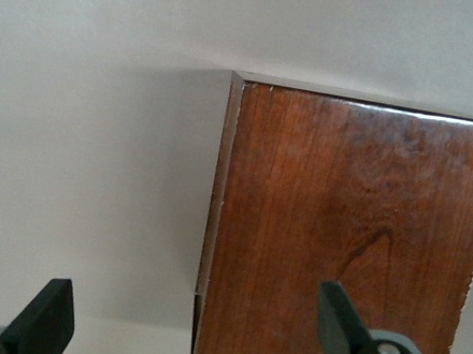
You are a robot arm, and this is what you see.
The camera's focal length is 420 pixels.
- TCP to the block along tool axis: 0.220 m
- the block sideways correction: right by 0.147 m
